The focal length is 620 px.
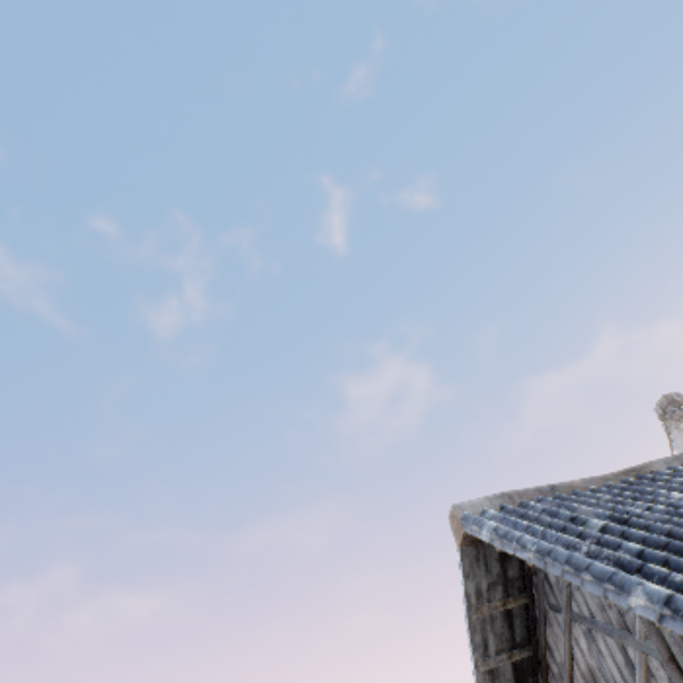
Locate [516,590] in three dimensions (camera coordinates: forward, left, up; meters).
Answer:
(5.62, -1.70, -2.43)

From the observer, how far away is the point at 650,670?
383 centimetres

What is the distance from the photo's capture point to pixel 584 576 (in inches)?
131

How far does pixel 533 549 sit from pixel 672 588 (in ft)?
4.00

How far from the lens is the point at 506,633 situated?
5.61 metres

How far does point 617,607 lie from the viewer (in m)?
4.17

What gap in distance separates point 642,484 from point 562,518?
123 cm

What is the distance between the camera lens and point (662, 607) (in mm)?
2638

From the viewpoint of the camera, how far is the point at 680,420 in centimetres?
1065

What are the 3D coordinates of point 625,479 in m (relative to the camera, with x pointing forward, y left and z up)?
(5.65, -2.80, -1.38)

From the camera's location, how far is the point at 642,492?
16.6 feet

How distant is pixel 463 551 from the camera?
551 cm

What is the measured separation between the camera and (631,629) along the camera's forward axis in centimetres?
402

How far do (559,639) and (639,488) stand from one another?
1.54 m

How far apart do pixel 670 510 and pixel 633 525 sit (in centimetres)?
42

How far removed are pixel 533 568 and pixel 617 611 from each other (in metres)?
1.37

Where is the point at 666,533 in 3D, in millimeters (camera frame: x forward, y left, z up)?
(3686, -2131, -1272)
